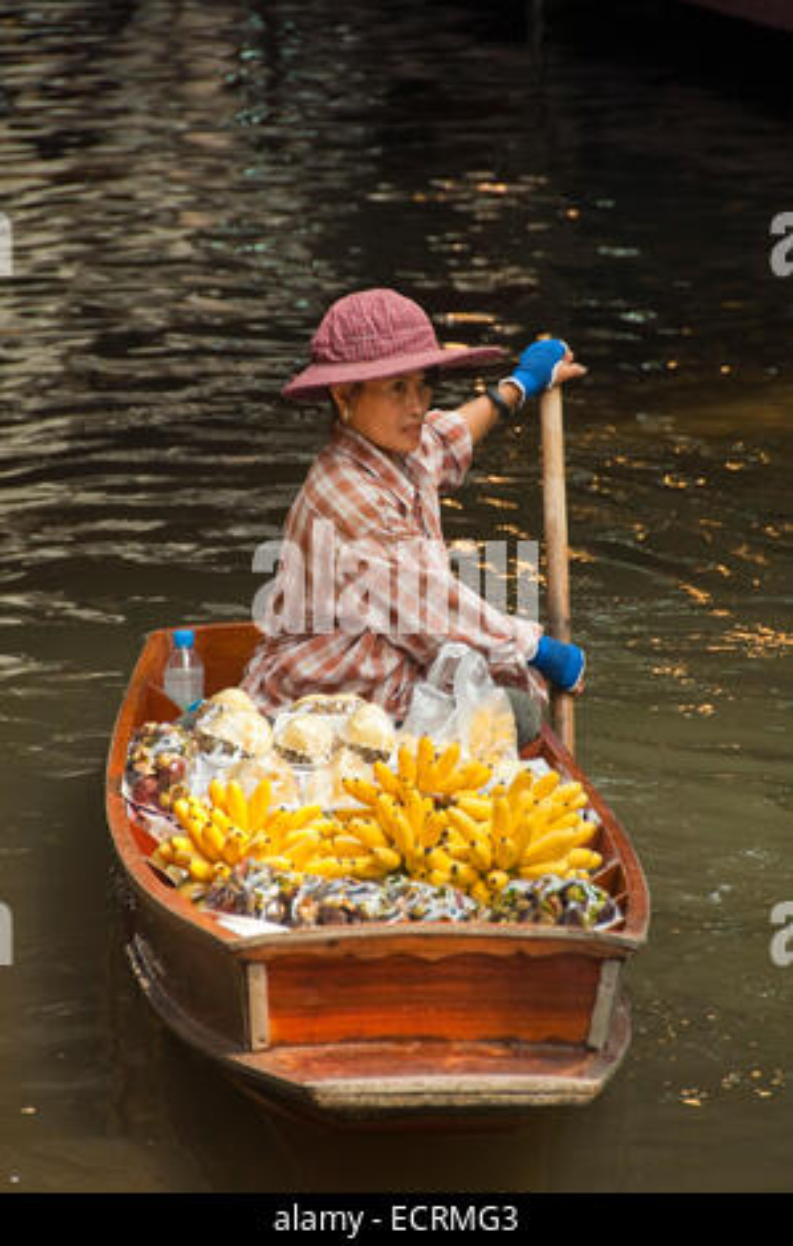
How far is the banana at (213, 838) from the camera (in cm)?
964.1
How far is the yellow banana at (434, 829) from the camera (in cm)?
955.5
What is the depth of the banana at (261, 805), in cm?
994.1
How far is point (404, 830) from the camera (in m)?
9.469
